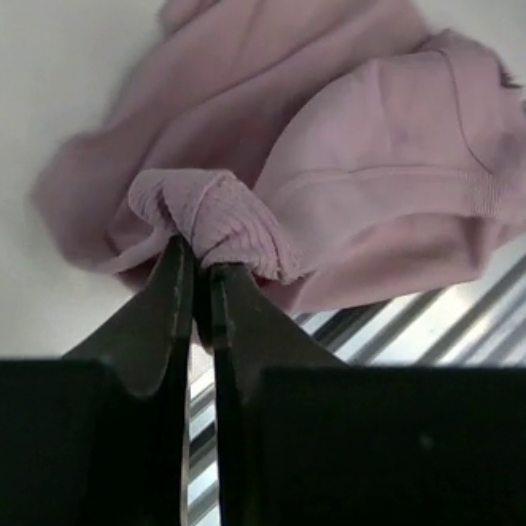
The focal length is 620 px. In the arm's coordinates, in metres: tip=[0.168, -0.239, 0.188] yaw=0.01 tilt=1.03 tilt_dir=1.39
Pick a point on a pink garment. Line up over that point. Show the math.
Pink garment: at (336, 148)
Going straight down, the gripper lands at: (111, 255)
Offset right in the image: about 0.104 m
Offset up in the image: about 0.053 m
Image right, in the arm's axes = (cos(yaw), sin(yaw)) = (cos(0.01), sin(0.01)) = (1.000, 0.010)
Image up, in the arm's axes = (-sin(yaw), cos(yaw)) = (-0.010, 1.000)
Move = offset right * image right + offset up * image up = 0.104 * (1.000, 0.010) + 0.053 * (-0.010, 1.000) = (0.103, 0.054) m
Target = tip + move = (0.168, -0.239) + (0.103, 0.054) = (0.271, -0.185) m
Distance to move = sqrt(0.103^2 + 0.054^2) = 0.116 m
Lined up already (within 0.02 m)? 0.116 >= 0.02, so no
